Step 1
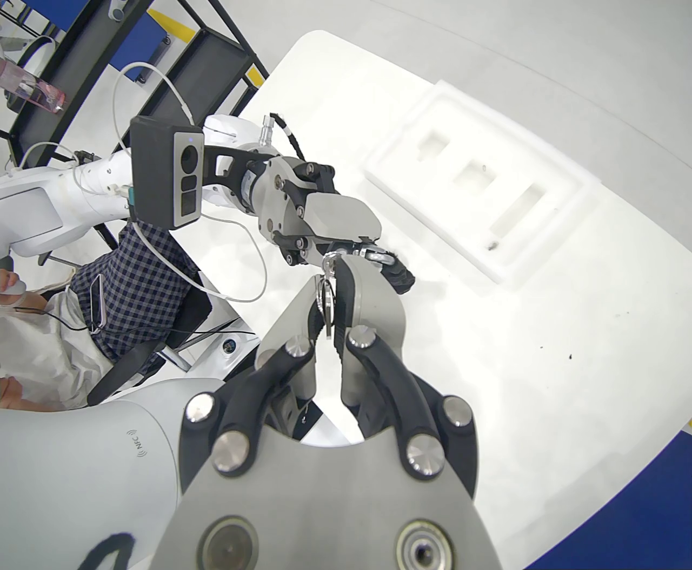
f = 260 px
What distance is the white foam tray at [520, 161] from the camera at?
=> 0.396 meters.
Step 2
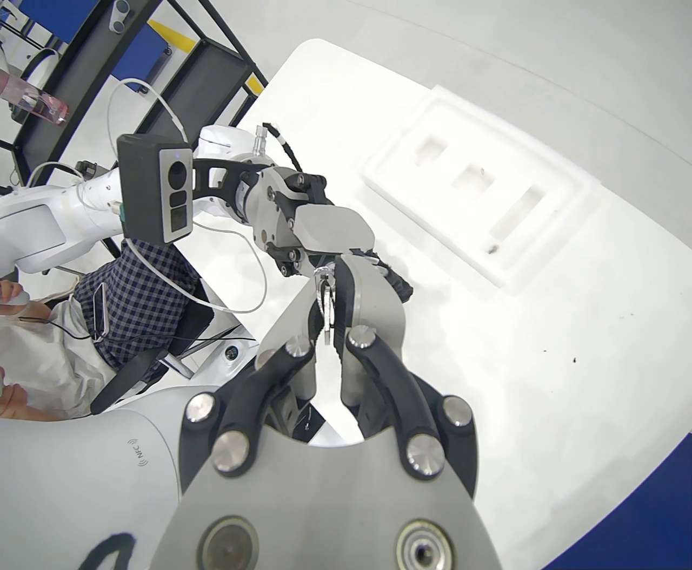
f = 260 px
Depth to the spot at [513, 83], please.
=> 1.004 meters.
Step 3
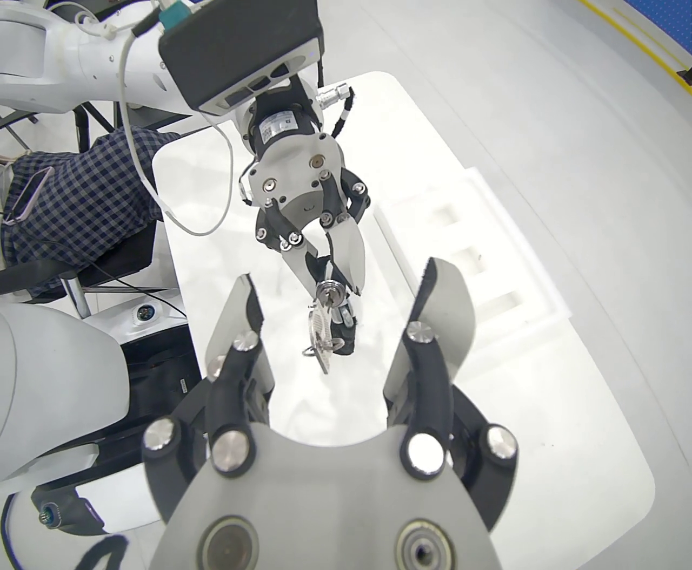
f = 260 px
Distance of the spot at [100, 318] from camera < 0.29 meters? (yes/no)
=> No.
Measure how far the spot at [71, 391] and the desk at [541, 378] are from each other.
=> 0.665 meters.
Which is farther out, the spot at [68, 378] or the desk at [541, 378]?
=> The desk at [541, 378].
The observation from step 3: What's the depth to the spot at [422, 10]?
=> 1.668 meters.
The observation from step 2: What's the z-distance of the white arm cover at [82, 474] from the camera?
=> 0.237 meters.
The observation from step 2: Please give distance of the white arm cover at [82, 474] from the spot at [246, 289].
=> 0.368 meters.
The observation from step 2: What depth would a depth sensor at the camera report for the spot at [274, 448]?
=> 0.061 meters.
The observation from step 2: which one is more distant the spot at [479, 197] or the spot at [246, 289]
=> The spot at [246, 289].
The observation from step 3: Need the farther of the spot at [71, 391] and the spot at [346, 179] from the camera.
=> The spot at [71, 391].
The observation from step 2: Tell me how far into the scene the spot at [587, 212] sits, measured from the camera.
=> 0.381 meters.
